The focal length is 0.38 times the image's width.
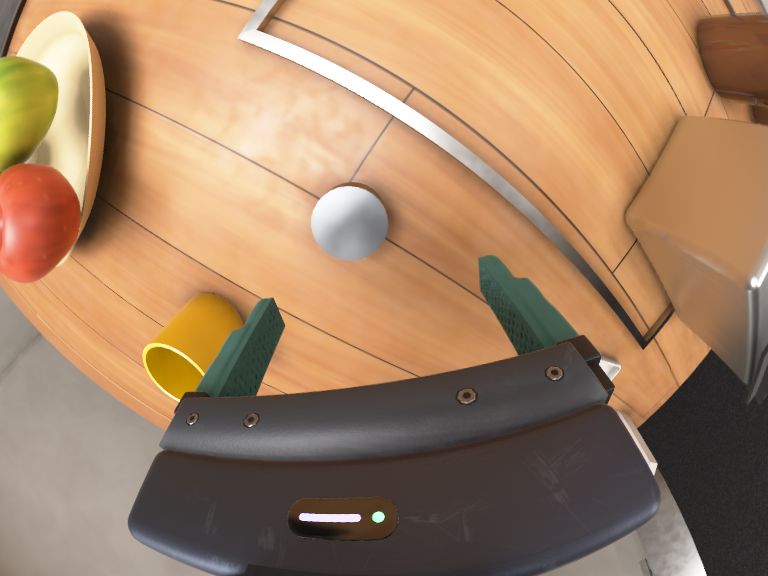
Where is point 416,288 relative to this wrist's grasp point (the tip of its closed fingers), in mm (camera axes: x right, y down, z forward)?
(35, -2, 123)

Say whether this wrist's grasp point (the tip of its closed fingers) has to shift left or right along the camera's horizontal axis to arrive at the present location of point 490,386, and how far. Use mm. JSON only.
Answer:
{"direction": "right", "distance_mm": 27}

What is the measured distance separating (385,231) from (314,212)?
0.057m

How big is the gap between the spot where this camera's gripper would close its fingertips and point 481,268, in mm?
56

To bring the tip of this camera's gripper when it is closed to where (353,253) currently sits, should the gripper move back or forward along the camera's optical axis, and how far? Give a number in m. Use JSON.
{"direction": "forward", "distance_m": 0.078}

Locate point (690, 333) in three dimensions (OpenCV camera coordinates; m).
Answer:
(0.600, 0.089, 0.337)

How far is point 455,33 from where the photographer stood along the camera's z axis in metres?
0.166

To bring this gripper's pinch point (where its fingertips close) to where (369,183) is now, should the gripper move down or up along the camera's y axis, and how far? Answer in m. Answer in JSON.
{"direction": "up", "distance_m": 0.089}

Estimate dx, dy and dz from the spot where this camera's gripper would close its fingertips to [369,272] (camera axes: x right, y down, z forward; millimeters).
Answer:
(-9, -17, 114)

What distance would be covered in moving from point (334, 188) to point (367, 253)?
2.28 inches

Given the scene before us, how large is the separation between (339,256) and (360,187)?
0.190 feet

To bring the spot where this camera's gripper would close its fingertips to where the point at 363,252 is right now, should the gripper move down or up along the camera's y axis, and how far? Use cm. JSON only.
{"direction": "up", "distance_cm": 3.1}

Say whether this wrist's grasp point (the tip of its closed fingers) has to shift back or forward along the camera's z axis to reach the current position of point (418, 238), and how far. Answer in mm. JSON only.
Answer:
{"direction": "forward", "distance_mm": 100}

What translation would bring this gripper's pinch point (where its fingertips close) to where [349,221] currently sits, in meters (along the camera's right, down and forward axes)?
(-0.022, -0.054, 0.066)

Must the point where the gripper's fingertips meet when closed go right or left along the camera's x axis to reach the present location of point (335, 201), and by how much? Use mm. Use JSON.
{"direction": "left", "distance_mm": 32}

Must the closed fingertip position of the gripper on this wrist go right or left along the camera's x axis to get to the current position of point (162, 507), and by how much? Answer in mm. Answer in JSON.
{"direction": "left", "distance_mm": 44}

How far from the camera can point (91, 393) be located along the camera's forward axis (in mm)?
1307

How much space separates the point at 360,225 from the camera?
220 millimetres

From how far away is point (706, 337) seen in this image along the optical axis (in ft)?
0.697

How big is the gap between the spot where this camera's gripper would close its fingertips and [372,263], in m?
0.113
